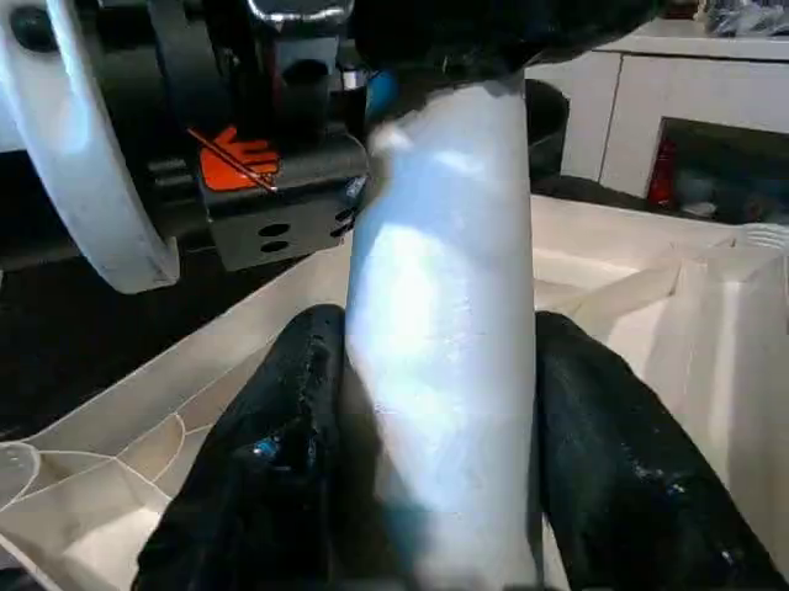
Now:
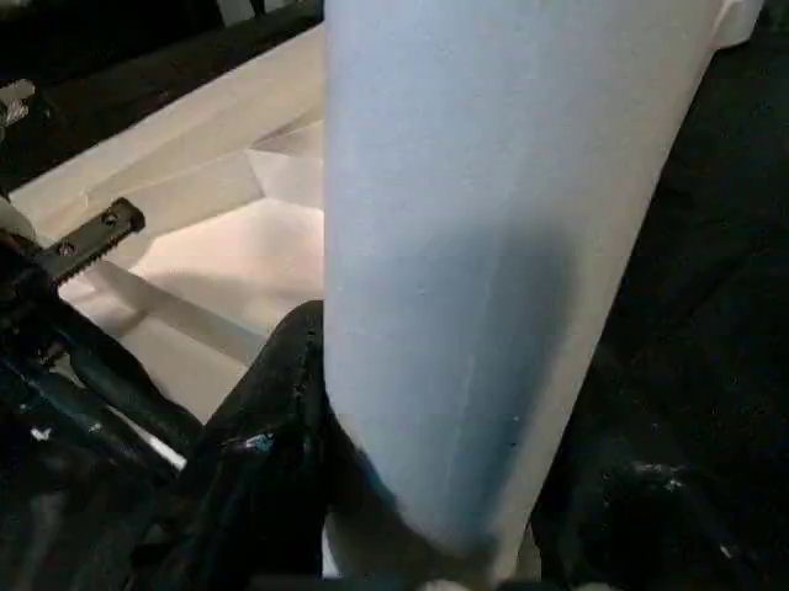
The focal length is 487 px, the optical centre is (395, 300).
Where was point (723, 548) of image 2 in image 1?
on the gripper
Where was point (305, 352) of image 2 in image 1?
on the gripper
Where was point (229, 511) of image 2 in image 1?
on the gripper
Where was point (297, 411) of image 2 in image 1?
on the gripper
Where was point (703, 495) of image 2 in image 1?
on the gripper
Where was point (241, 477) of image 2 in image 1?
on the gripper
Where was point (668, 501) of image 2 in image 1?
on the gripper
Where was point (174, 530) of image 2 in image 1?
on the gripper
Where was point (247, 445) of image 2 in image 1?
on the gripper
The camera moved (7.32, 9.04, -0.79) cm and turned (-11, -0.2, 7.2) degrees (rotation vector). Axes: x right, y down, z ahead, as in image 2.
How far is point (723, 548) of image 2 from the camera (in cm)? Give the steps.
Match in image 1: it moves with the camera, so can't triangulate
Estimated depth ≈ 4.9 cm
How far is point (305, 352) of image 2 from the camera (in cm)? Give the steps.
Match in image 1: it moves with the camera, so can't triangulate
Estimated depth ≈ 7.4 cm
